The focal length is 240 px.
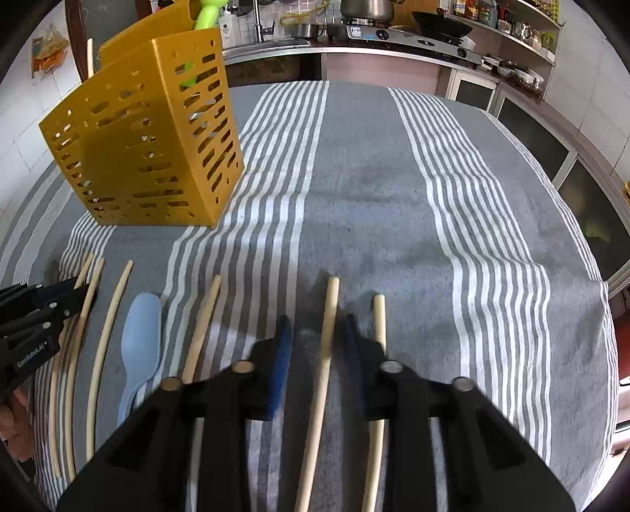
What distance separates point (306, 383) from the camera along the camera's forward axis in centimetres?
10.6

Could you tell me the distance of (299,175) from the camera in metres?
0.18

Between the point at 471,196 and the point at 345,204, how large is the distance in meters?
0.11

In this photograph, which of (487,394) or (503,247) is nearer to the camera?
(487,394)

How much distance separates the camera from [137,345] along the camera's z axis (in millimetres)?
107

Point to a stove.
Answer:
[412,38]

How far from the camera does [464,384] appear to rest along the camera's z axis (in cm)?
6.3

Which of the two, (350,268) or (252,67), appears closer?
(350,268)

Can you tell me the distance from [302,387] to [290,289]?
0.173ft

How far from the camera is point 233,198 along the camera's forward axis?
0.17 m

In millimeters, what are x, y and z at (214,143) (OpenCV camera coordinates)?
(-67, -77, 139)

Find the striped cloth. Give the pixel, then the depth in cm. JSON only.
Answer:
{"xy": [354, 166], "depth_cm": 18.7}

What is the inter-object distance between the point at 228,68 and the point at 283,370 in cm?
99.9

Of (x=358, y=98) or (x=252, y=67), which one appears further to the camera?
(x=252, y=67)

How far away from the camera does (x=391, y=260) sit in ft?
0.45

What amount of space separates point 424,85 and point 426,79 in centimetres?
3.2

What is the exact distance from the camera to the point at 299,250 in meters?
0.14

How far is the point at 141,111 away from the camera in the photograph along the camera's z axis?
0.09 metres

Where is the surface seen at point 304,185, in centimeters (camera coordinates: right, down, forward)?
(-0.8, -5.5, 17.5)
